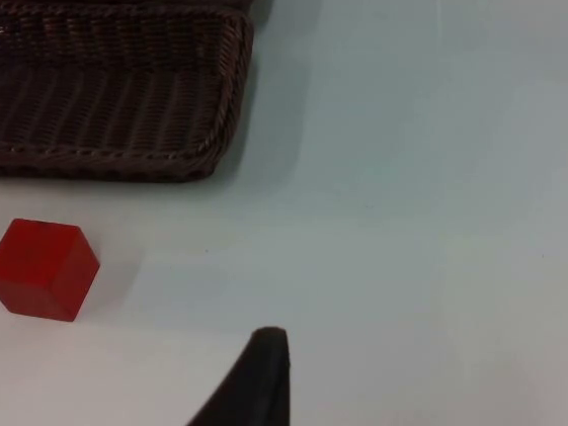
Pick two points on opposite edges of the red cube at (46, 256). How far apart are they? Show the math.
True size ≈ 6.5 cm
Opposite edges: (39, 316), (51, 223)
Apparent size = √((51 − 39)² + (316 − 223)²) = 94 px
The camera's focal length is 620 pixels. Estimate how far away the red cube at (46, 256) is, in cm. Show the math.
Distance = focal length × true size / apparent size = 620 × 6.5 / 94 = 42.9 cm
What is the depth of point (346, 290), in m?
0.441
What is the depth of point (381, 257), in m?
0.459
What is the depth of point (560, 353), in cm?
40.7
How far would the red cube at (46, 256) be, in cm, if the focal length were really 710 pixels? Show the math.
Distance = focal length × true size / apparent size = 710 × 6.5 / 94 = 49.1 cm
